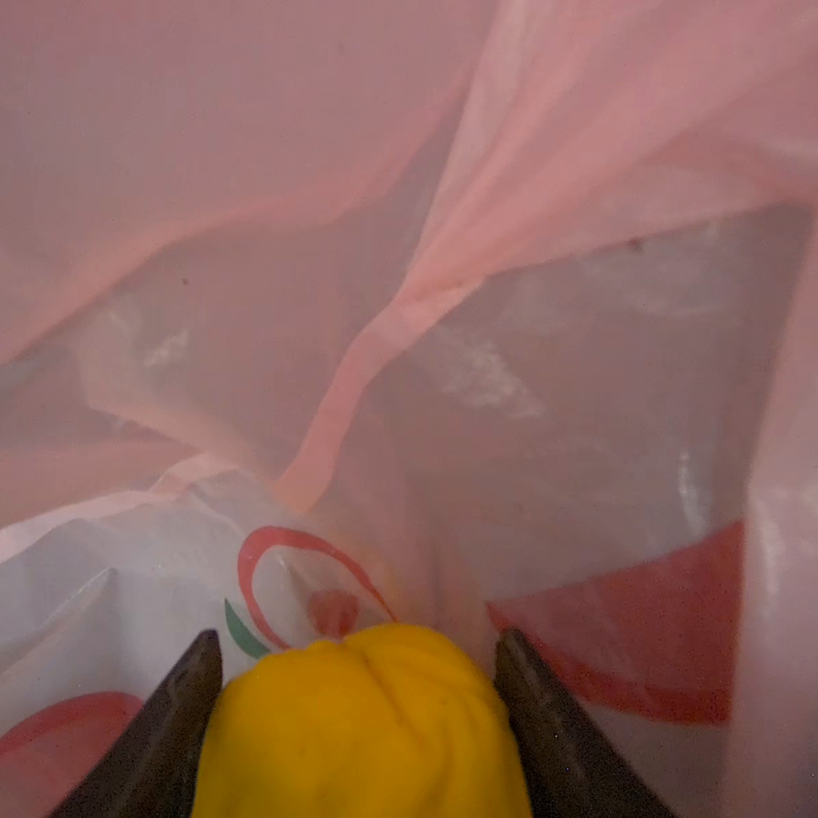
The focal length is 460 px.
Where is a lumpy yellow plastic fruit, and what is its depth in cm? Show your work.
Position in the image: (363, 728)
Edge pixels: (210, 721), (508, 721)
Apparent span = 508 - 210 = 298 px
Real span ≈ 5.2 cm
Depth = focal length × real span / apparent span = 460 × 5.2 / 298 = 8.0 cm
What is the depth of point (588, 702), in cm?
10.2
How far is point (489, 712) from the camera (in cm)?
8.1
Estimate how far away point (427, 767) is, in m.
0.071
